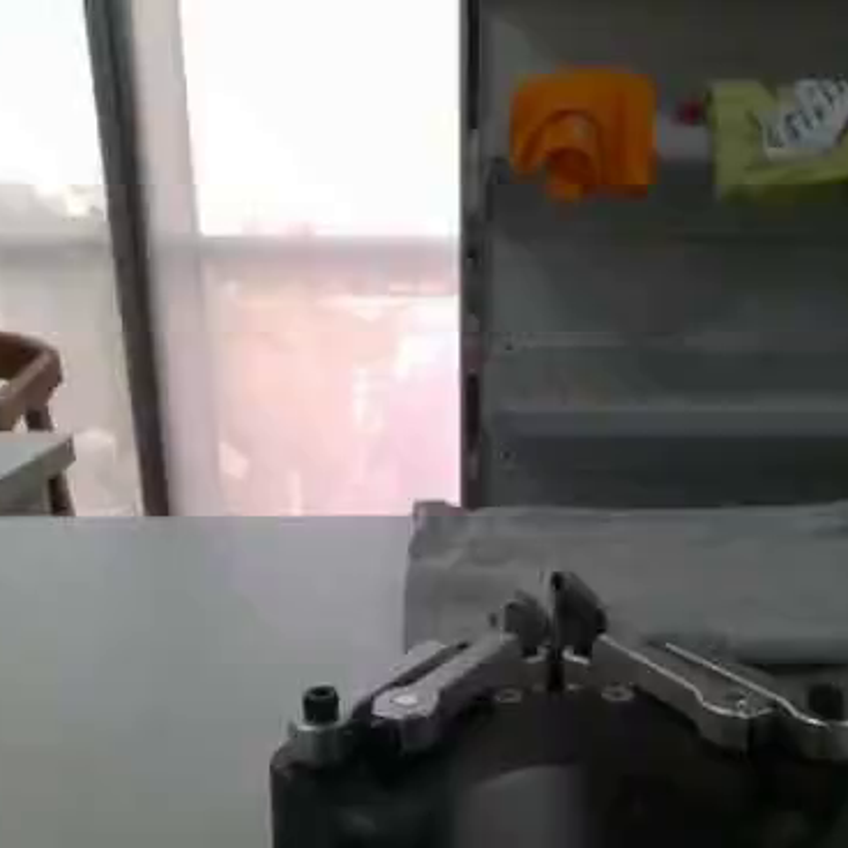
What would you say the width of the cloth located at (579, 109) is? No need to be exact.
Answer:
18 centimetres
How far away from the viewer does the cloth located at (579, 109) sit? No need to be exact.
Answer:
93 centimetres
